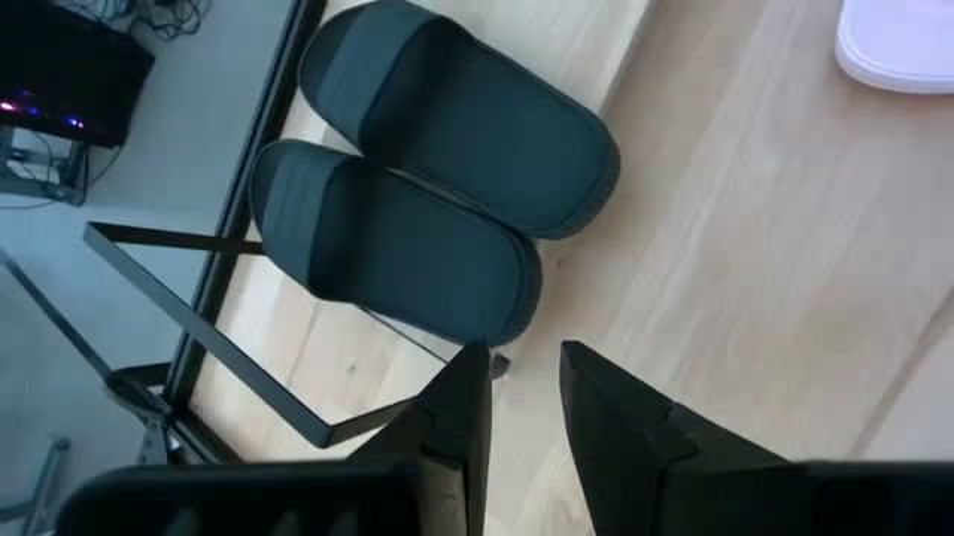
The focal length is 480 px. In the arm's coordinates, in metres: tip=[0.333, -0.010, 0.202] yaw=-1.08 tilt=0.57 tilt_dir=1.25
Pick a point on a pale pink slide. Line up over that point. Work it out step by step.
Pale pink slide: pixel (896, 32)
Going straight down, the gripper lands at: (634, 319)
Error right in the picture ≈ 0.129 m
Error up in the picture ≈ 0.143 m
Picture right, in the arm's axes = (cos(yaw), sin(yaw)) = (cos(-1.08), sin(-1.08)) = (0.471, -0.882)
Picture up, in the arm's axes = (-sin(yaw), cos(yaw)) = (0.882, 0.471)
Move = error right · picture right + error up · picture up = 0.129 · (0.471, -0.882) + 0.143 · (0.882, 0.471) = (0.187, -0.046) m
Target = tip + move = (0.333, -0.010) + (0.187, -0.046) = (0.520, -0.056) m
Length of the move = √(0.187² + (-0.046)²) = 0.193 m
Lined up before moving (within 0.02 m)? 0.193 ≥ 0.02, so no
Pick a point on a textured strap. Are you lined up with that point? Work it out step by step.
Textured strap: pixel (295, 195)
Going straight down, the gripper lands at: (634, 319)
Error right in the picture ≈ -0.189 m
Error up in the picture ≈ 0.077 m
Picture right, in the arm's axes = (cos(yaw), sin(yaw)) = (cos(-1.08), sin(-1.08)) = (0.471, -0.882)
Picture up, in the arm's axes = (-sin(yaw), cos(yaw)) = (0.882, 0.471)
Move = error right · picture right + error up · picture up = -0.189 · (0.471, -0.882) + 0.077 · (0.882, 0.471) = (-0.021, 0.203) m
Target = tip + move = (0.333, -0.010) + (-0.021, 0.203) = (0.312, 0.193) m
Length of the move = √((-0.021)² + 0.203²) = 0.204 m
Lined up (within 0.02 m)? 0.204 ≥ 0.02, so no
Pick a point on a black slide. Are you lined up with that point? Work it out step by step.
Black slide: pixel (444, 112)
Going straight down, the gripper lands at: (634, 319)
Error right in the picture ≈ -0.098 m
Error up in the picture ≈ 0.124 m
Picture right, in the arm's axes = (cos(yaw), sin(yaw)) = (cos(-1.08), sin(-1.08)) = (0.471, -0.882)
Picture up, in the arm's axes = (-sin(yaw), cos(yaw)) = (0.882, 0.471)
Move = error right · picture right + error up · picture up = -0.098 · (0.471, -0.882) + 0.124 · (0.882, 0.471) = (0.063, 0.145) m
Target = tip + move = (0.333, -0.010) + (0.063, 0.145) = (0.396, 0.135) m
Length of the move = √(0.063² + 0.145²) = 0.158 m
Lined up (within 0.02 m)? 0.158 ≥ 0.02, so no
